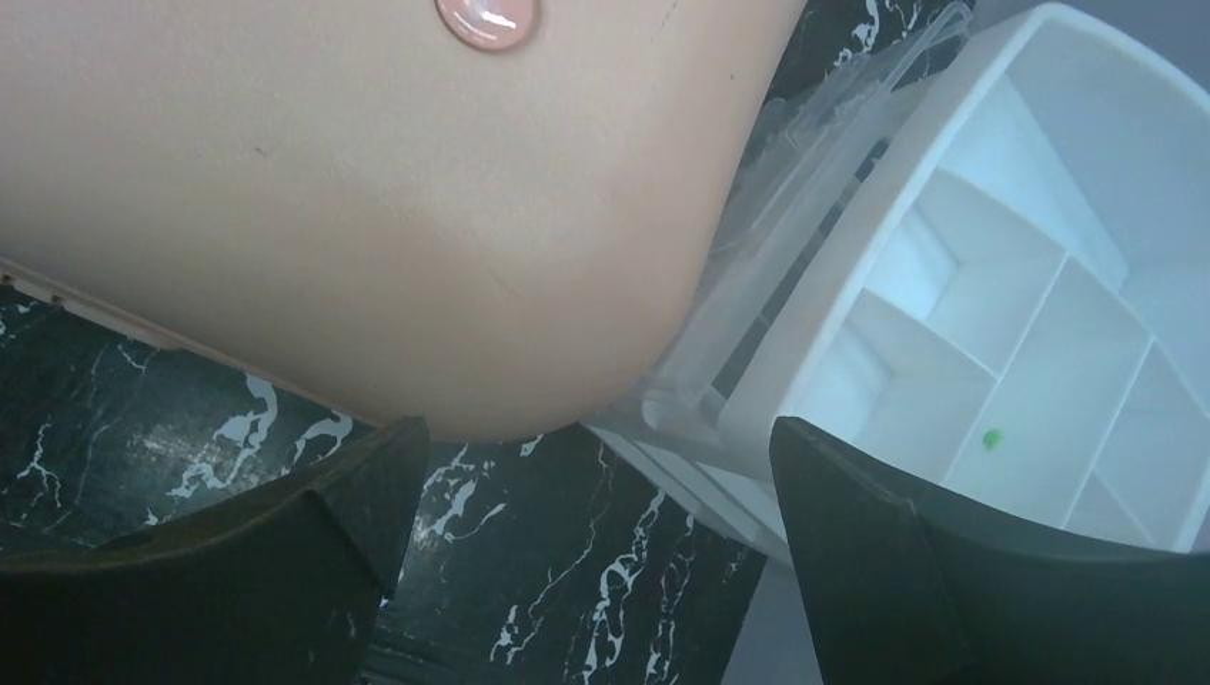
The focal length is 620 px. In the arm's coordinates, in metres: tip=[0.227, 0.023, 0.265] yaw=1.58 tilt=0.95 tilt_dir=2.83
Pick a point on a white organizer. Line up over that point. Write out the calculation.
White organizer: at (985, 343)
Where the gripper would land: (543, 413)
Gap right in the image: about 0.169 m
Gap up in the image: about 0.020 m
Image right, in the arm's axes = (cos(yaw), sin(yaw)) = (cos(1.58), sin(1.58)) = (-0.009, 1.000)
Image up, in the arm's axes = (-sin(yaw), cos(yaw)) = (-1.000, -0.009)
Move = gap right * image right + gap up * image up = 0.169 * (-0.009, 1.000) + 0.020 * (-1.000, -0.009) = (-0.022, 0.169) m
Goal = tip + move = (0.227, 0.023) + (-0.022, 0.169) = (0.205, 0.192) m
Length of the move = sqrt((-0.022)^2 + 0.169^2) = 0.170 m
Lined up to begin with (within 0.02 m)? 0.170 >= 0.02, so no
